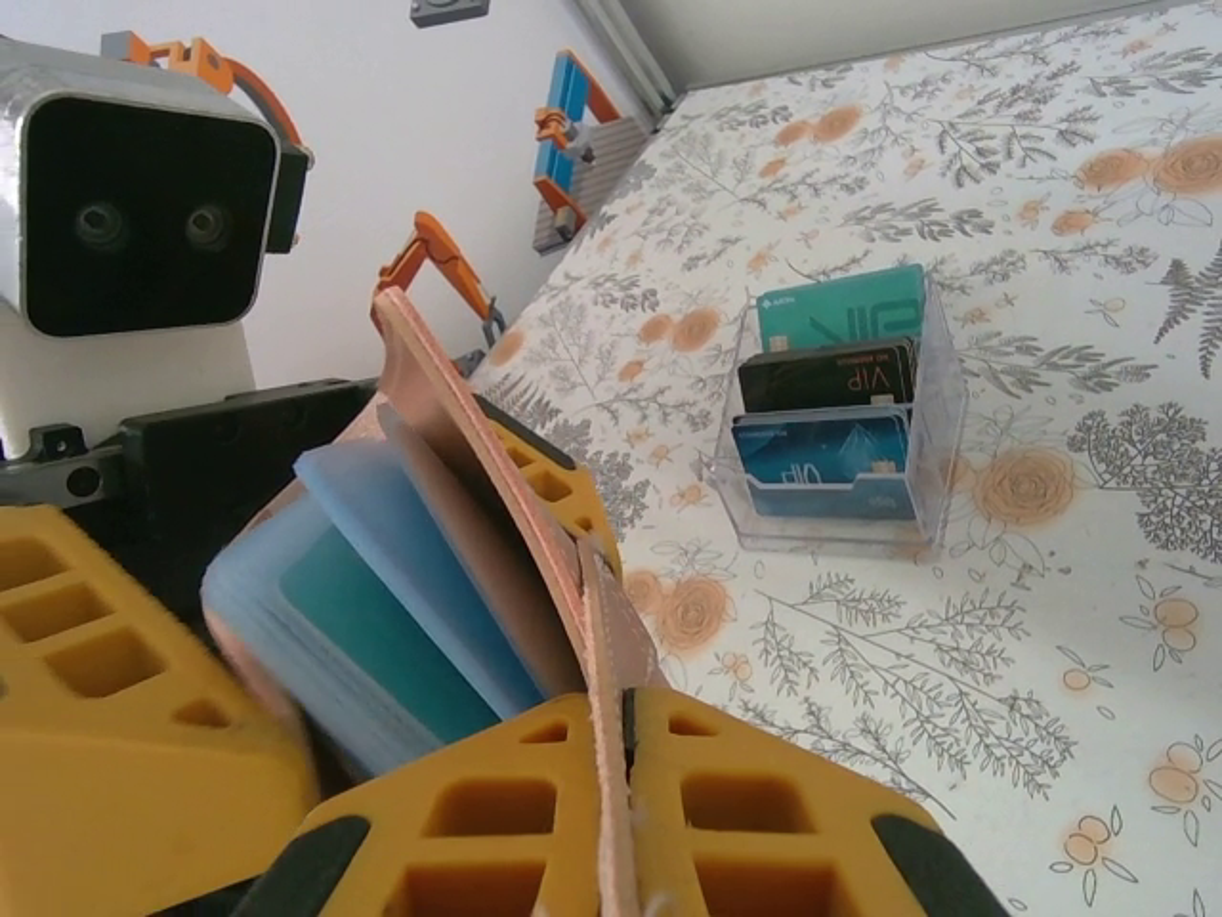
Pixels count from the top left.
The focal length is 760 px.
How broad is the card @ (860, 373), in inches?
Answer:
1.1 inches.
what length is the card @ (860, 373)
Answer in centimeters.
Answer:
8.7 centimeters.
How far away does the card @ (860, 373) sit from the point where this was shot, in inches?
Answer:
14.0 inches.
